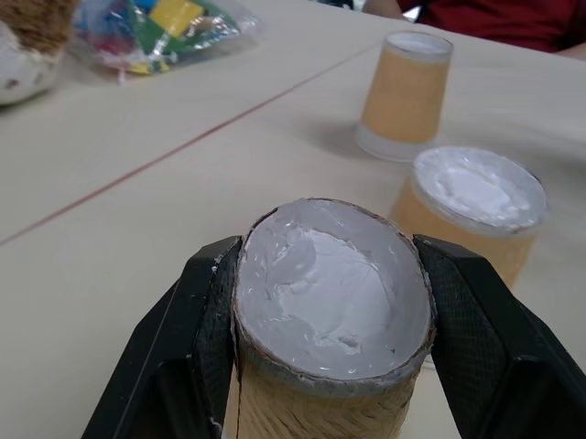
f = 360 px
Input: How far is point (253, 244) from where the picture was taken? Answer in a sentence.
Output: It's about 9.5 cm away.
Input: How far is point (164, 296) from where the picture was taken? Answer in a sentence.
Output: It's about 7.4 cm away.
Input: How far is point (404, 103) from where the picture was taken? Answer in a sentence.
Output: It's about 26.9 cm away.
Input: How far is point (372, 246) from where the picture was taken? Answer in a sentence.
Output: It's about 10.0 cm away.
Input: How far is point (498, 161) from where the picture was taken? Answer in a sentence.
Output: It's about 15.0 cm away.
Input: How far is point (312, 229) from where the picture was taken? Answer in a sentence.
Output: It's about 10.3 cm away.
